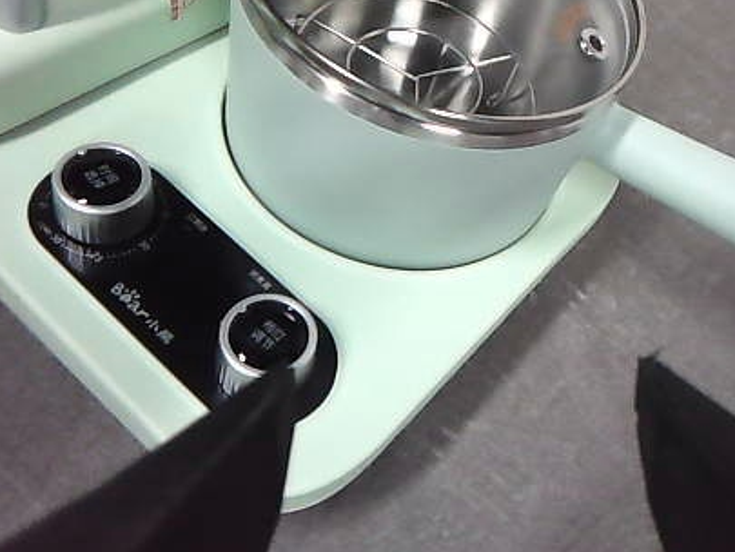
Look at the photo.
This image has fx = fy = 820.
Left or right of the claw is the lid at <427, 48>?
left
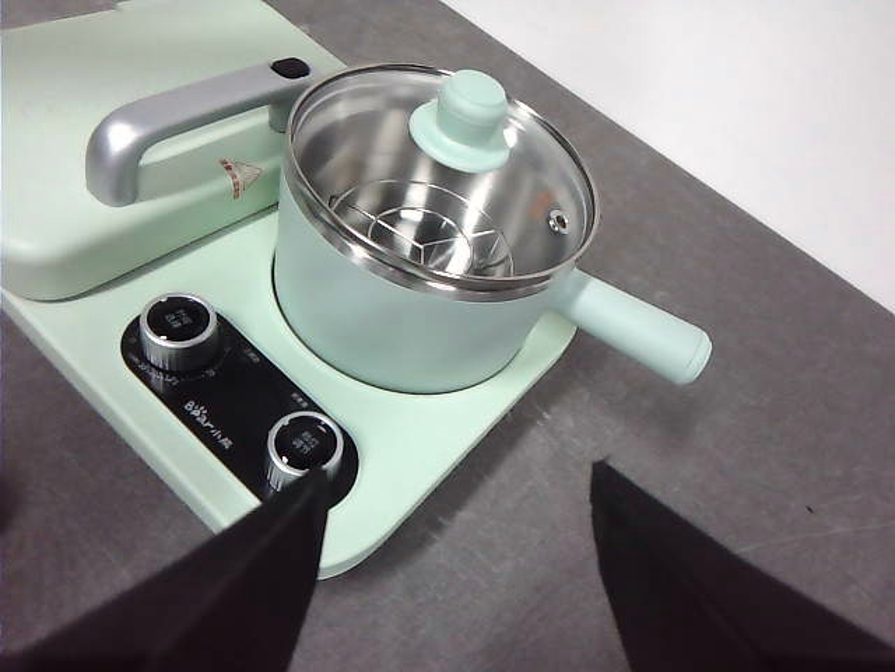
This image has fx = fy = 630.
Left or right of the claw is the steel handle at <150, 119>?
left
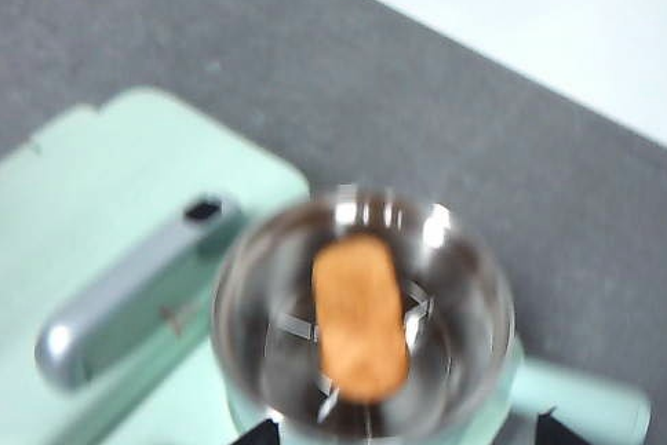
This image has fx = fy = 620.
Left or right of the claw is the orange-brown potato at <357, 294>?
left
